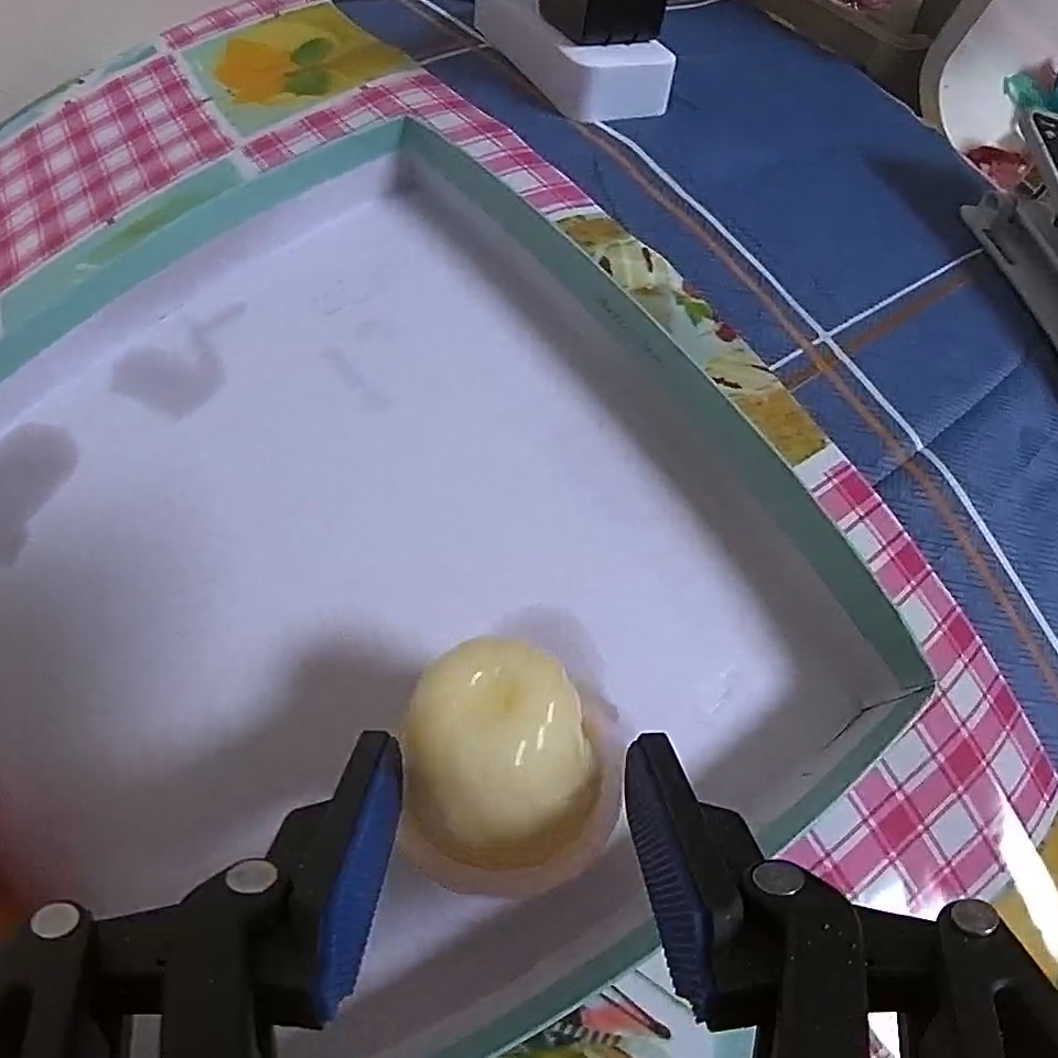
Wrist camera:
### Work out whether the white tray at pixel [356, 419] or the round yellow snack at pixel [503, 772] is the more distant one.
The white tray.

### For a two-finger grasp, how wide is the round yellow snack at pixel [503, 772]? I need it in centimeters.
3.2 centimeters.

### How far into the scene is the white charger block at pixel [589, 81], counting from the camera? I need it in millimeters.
213 millimeters.

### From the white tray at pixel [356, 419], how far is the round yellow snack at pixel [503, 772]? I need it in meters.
0.114 meters.

